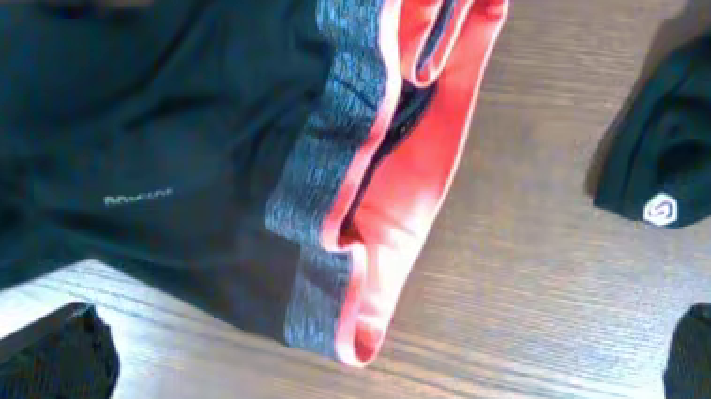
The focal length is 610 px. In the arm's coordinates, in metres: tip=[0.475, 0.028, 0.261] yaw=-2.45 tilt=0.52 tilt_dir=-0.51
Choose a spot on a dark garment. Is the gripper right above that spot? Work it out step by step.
Dark garment: at (158, 137)
Spot straight below the gripper: (483, 198)
Gap right in the picture ≈ -0.187 m
Gap up in the picture ≈ 0.035 m
Picture right, in the arm's axes = (cos(yaw), sin(yaw)) = (cos(-2.45), sin(-2.45)) = (-0.770, -0.638)
Picture up, in the arm's axes = (-sin(yaw), cos(yaw)) = (0.638, -0.770)
Move = gap right × picture right + gap up × picture up = -0.187 × (-0.770, -0.638) + 0.035 × (0.638, -0.770) = (0.166, 0.092) m
New position = tip + move = (0.475, 0.028) + (0.166, 0.092) = (0.641, 0.120) m
Distance to move = √(0.166² + 0.092²) = 0.190 m
Lined up (within 0.02 m)? 0.190 ≥ 0.02, so no
